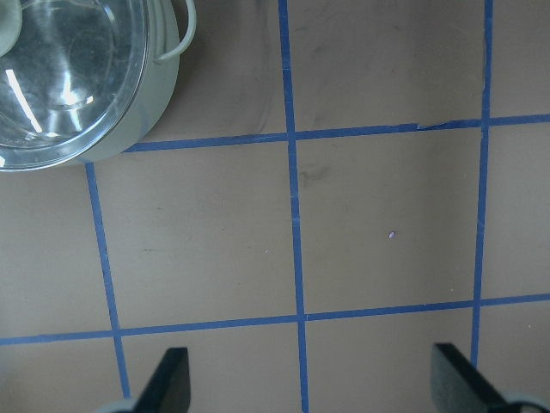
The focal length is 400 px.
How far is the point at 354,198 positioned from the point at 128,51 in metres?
0.298

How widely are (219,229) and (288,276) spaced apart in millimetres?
108

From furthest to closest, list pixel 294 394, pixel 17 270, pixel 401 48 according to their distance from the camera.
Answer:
pixel 294 394 > pixel 17 270 > pixel 401 48

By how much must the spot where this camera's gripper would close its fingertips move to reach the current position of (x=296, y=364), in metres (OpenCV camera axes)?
(0.012, 0.159, 0.382)

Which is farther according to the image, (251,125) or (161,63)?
(251,125)

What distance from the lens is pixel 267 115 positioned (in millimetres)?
471

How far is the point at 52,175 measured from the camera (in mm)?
477

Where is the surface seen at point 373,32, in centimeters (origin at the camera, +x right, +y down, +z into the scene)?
(10.7, -19.7, 45.5)

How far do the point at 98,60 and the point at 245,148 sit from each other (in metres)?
0.181

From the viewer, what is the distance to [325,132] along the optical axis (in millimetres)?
477

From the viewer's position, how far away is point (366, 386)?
553 millimetres

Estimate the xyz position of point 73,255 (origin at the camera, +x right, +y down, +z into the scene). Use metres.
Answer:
(-0.260, 0.064, 0.499)

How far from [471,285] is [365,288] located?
5.57 inches

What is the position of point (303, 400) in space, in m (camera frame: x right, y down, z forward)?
(0.033, 0.275, 0.554)

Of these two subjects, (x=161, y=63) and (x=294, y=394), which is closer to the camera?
(x=161, y=63)

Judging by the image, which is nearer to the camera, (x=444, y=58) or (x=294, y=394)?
(x=444, y=58)

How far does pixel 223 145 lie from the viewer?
18.75 inches

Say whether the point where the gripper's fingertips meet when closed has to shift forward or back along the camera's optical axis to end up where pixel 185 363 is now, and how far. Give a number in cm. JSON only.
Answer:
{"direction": "back", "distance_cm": 2.0}

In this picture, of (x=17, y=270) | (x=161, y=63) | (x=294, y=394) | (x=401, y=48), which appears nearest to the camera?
(x=161, y=63)

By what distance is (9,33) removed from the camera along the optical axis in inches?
11.33

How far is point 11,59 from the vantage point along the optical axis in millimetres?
356

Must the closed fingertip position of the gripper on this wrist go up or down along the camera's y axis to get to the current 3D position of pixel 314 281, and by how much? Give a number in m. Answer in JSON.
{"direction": "down", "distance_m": 0.041}

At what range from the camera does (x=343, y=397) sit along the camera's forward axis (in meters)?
0.556

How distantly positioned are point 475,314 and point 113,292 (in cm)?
48.2

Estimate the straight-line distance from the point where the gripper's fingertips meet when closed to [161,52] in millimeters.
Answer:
299

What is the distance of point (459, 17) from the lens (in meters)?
0.455

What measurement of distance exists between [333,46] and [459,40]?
148mm
